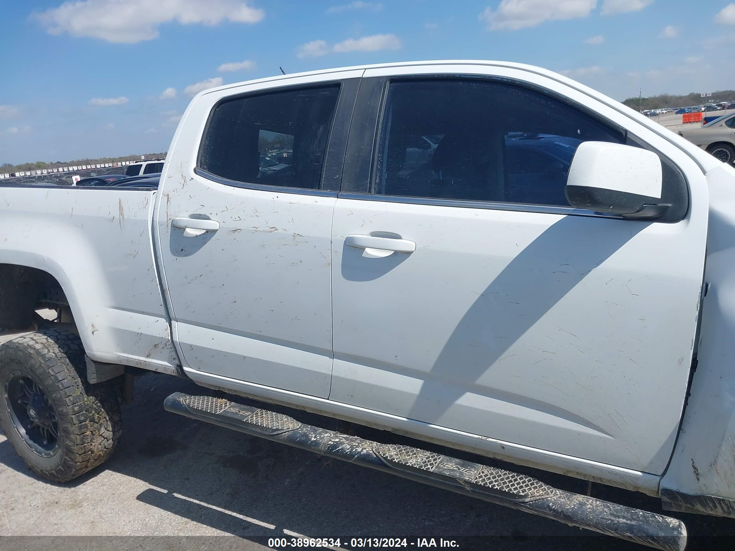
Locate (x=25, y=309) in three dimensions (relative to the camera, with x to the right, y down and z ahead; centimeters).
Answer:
(-219, 21, 366)

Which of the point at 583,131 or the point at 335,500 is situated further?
the point at 335,500

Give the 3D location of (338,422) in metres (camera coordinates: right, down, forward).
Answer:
(-0.15, 0.75, 2.91)

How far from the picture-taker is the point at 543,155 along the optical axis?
2100 millimetres

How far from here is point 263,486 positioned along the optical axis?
10.6 feet

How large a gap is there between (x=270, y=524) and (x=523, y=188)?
2.05 metres

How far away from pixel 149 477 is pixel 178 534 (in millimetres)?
655

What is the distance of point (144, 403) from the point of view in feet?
14.6

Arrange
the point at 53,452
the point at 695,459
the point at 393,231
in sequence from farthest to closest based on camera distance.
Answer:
the point at 53,452 > the point at 393,231 > the point at 695,459

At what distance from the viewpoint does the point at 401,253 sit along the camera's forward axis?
2.18 meters

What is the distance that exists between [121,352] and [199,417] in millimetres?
606

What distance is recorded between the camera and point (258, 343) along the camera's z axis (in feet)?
8.58

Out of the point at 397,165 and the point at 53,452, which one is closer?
the point at 397,165

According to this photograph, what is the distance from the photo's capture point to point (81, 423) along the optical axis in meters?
3.13

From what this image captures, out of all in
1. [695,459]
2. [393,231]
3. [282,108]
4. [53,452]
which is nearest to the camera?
[695,459]

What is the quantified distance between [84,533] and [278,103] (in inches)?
93.0

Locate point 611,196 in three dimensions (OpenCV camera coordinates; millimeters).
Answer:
(716, -232, 1678)

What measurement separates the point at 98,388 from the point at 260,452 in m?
1.04

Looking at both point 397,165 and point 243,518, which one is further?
point 243,518

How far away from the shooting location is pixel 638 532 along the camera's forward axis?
72.2 inches

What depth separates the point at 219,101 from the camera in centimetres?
295

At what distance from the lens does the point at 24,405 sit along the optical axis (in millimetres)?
3430

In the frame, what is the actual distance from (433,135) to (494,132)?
0.79 ft
